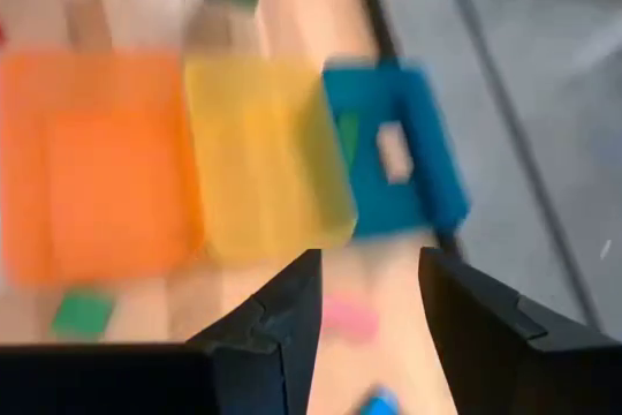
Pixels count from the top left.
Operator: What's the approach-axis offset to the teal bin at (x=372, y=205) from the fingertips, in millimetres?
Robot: 296 millimetres
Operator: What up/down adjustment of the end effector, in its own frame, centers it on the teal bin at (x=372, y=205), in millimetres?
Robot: 89 millimetres down
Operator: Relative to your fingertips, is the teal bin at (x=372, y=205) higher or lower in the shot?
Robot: Higher
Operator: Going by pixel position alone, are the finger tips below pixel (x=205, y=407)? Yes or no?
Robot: No
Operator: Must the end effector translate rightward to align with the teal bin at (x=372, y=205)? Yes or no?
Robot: Yes
